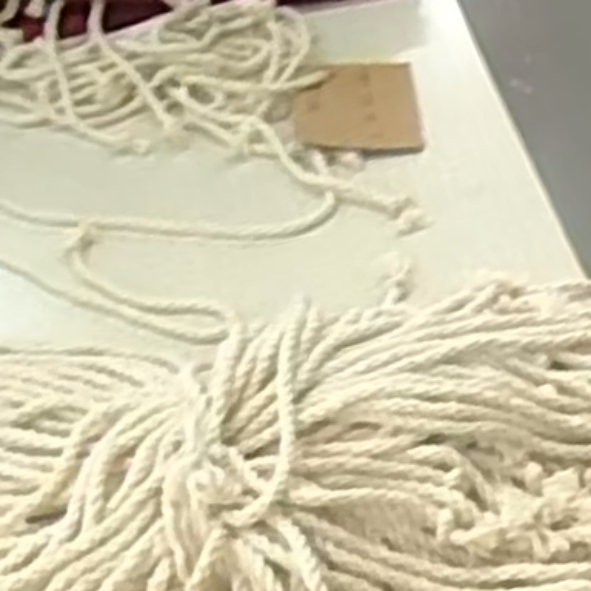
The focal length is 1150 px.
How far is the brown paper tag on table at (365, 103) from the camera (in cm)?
83.8
